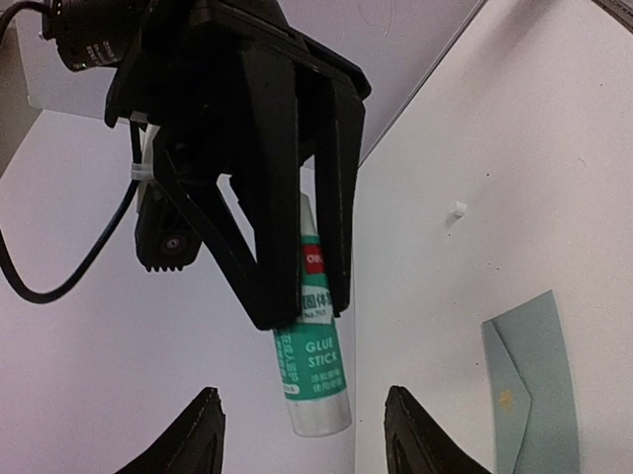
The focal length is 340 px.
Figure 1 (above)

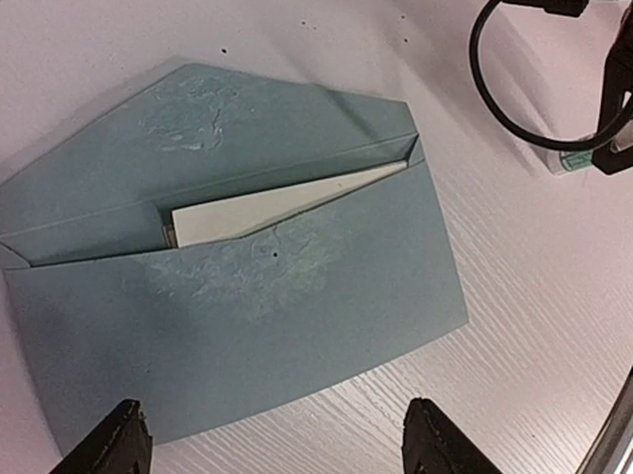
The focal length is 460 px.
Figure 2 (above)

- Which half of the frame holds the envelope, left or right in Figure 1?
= right
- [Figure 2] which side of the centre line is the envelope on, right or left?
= left
